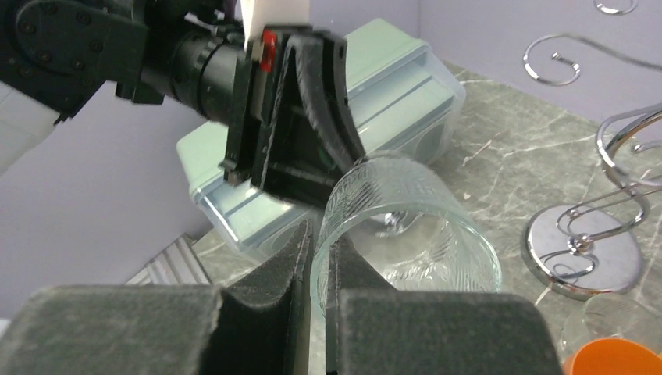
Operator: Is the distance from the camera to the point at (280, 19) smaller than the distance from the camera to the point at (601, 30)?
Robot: Yes.
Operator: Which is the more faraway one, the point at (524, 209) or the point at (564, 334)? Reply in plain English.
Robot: Of the two, the point at (524, 209) and the point at (564, 334), the farther is the point at (524, 209).
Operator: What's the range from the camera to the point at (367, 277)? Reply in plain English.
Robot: The camera is separated from the point at (367, 277) by 8.5 centimetres.
